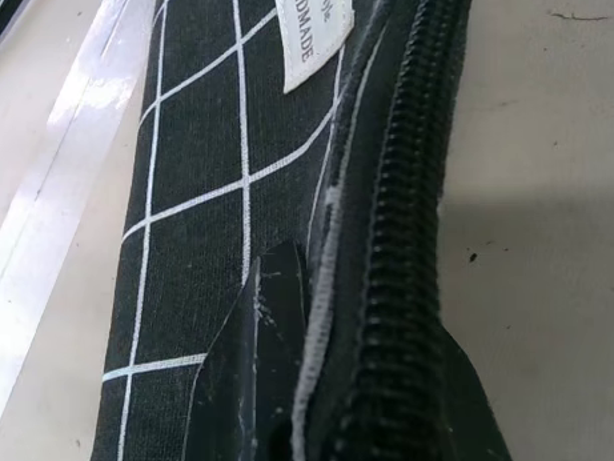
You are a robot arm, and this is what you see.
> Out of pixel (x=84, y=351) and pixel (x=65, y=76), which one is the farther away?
Pixel (x=65, y=76) is deeper.
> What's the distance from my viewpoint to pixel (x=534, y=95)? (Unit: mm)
110mm from the camera.
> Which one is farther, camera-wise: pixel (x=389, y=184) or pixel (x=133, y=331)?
That's pixel (x=133, y=331).
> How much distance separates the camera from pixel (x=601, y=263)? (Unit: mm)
Estimated at 94mm.
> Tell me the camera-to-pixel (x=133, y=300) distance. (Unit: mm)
Roughly 134mm from the viewpoint.
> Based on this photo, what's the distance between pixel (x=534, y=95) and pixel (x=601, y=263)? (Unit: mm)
The distance is about 37mm.
